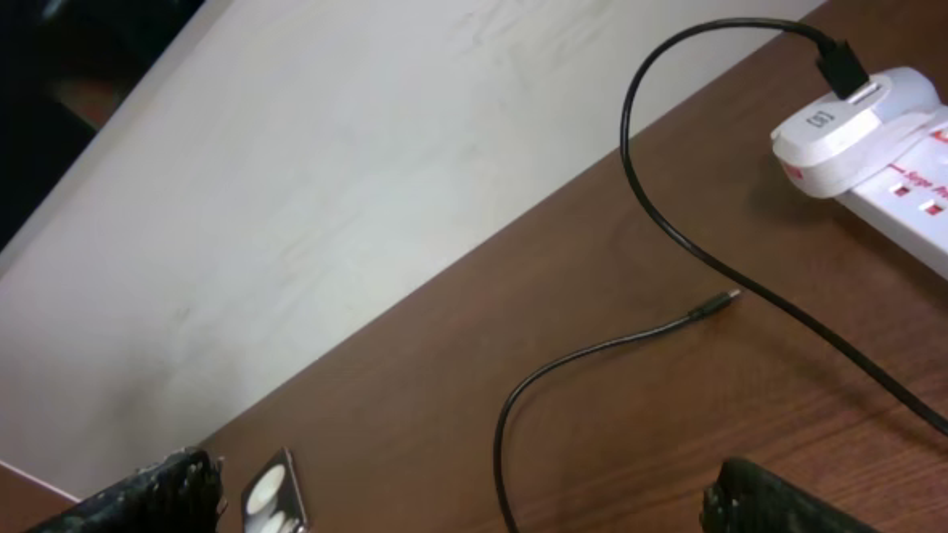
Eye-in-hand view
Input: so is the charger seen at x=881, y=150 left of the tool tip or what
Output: no
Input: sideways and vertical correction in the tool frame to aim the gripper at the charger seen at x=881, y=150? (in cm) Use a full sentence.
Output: The alignment correction needed for the charger seen at x=881, y=150 in the end effector's frame is 21.4 centimeters right and 2.5 centimeters up.
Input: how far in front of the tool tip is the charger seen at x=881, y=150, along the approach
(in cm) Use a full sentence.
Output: For the fingertips to be even with the charger seen at x=881, y=150, the arm must advance 20.4 centimeters.
